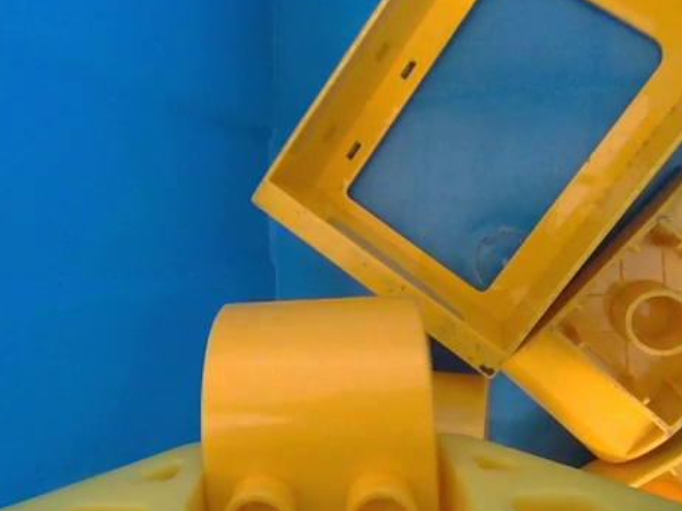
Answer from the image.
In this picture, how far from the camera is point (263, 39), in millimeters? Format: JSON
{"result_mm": 157}
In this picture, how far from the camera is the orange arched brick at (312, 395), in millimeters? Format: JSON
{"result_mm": 75}
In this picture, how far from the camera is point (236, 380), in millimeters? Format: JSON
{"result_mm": 77}
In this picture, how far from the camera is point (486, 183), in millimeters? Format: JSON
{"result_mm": 144}
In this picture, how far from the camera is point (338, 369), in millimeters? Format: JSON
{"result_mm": 77}
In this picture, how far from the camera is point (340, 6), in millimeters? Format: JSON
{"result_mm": 153}
